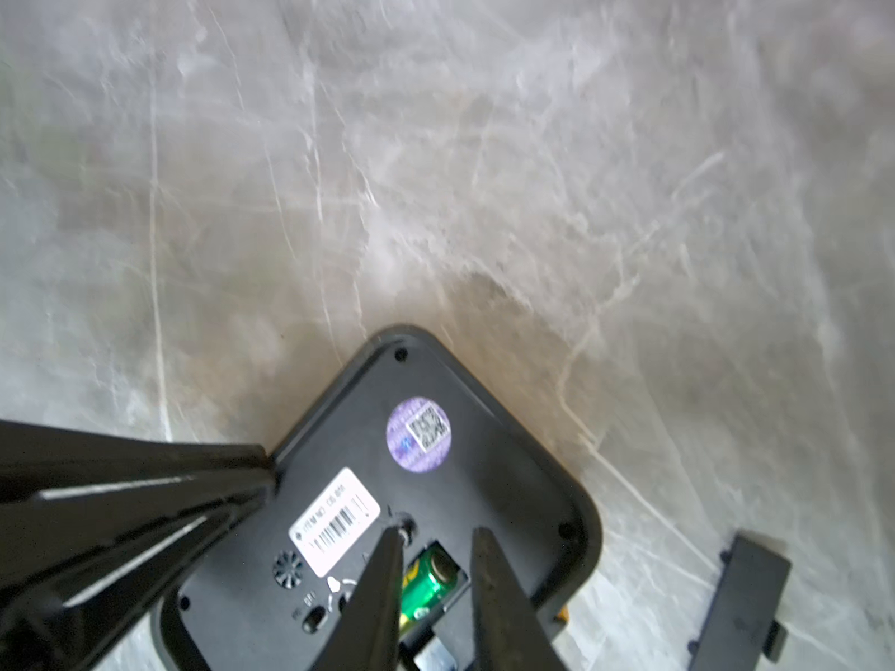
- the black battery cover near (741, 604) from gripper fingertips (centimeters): 13.2
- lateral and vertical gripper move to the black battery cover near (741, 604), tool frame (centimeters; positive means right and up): [11.5, -6.1]
